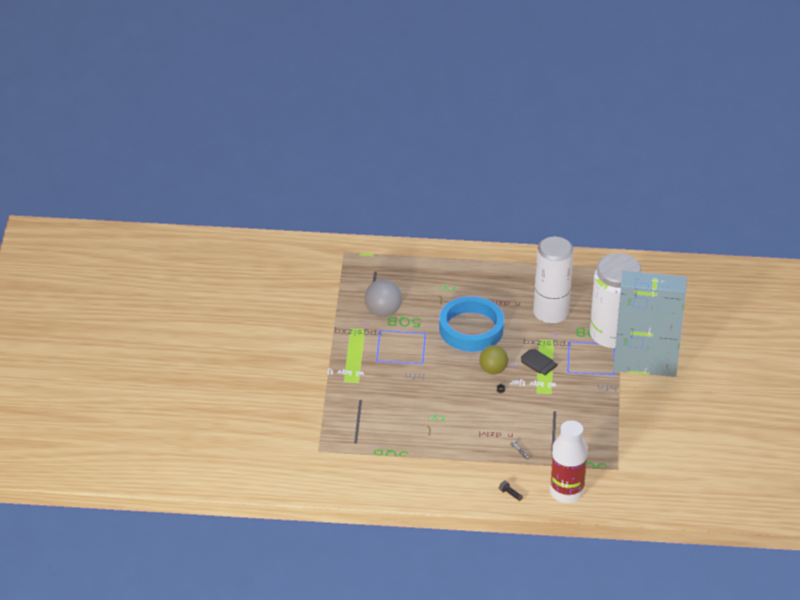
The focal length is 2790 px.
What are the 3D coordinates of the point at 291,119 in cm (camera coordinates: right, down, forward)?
(-23.1, -38.5, 595.0)

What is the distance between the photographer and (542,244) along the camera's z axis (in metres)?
4.122

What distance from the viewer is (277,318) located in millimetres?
4193

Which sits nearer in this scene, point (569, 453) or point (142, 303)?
point (569, 453)

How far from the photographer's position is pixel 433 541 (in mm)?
5046

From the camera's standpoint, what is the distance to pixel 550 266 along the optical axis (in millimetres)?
4111

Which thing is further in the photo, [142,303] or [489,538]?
[489,538]

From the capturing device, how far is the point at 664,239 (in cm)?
567.7

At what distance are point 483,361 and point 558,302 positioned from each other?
0.527 ft

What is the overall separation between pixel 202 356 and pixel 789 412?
0.865 metres

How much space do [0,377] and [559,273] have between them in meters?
0.835

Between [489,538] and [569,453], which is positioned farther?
[489,538]

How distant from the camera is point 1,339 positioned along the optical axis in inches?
163.35

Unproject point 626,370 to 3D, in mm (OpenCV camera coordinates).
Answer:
(334, 104, 4112)

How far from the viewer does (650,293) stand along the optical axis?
13.142 ft

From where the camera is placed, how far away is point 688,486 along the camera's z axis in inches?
155.31

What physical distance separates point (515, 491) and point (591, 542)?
1161 millimetres
